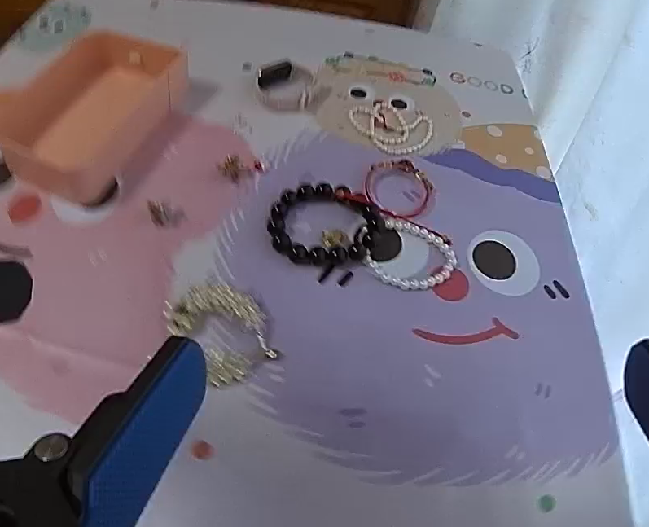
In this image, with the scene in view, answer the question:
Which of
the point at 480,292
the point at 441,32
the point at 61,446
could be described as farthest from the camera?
the point at 441,32

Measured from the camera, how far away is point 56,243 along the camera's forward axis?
14.29 inches

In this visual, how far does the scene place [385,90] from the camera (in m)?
0.517

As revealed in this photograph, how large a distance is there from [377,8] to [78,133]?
2.533 feet

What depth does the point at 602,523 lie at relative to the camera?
0.921ft

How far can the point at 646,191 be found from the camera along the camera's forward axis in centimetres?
31.1

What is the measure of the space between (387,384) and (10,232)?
325 millimetres

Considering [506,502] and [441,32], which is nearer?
[506,502]

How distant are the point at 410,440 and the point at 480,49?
52.0 centimetres

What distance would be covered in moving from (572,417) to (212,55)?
504 millimetres

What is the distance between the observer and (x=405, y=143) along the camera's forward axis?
1.549 feet

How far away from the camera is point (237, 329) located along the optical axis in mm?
346

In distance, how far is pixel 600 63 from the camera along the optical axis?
39.7 cm

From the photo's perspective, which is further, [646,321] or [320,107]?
[320,107]

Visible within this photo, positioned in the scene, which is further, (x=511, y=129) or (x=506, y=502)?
(x=511, y=129)

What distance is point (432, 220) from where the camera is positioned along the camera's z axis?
421 millimetres

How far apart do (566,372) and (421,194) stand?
20.0 cm

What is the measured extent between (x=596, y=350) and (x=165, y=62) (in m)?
0.479

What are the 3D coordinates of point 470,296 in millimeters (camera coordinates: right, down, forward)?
(114, 27, 381)

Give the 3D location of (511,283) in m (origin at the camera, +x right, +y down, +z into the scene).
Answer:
(0.154, 0.018, 0.392)

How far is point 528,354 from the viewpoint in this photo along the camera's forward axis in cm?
35.5

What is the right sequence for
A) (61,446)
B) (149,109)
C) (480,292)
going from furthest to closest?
(149,109)
(480,292)
(61,446)

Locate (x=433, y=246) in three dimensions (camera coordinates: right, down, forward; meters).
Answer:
(0.090, -0.014, 0.406)
